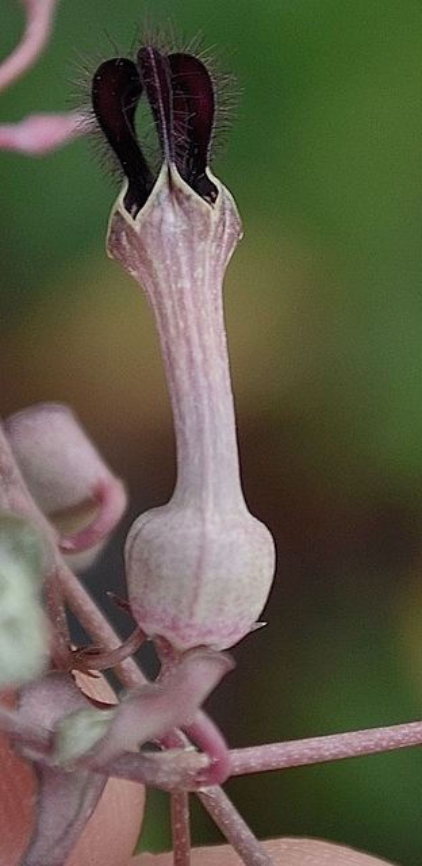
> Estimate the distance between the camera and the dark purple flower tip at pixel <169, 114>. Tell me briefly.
About 2.6 inches from the camera.
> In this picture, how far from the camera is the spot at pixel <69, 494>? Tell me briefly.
I'd estimate 2.9 inches.
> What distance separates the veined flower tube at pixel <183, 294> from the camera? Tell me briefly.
2.6 inches or so.
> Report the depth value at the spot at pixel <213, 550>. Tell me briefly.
Its depth is about 2.4 inches.
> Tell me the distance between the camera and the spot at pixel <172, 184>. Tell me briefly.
Approximately 2.6 inches.
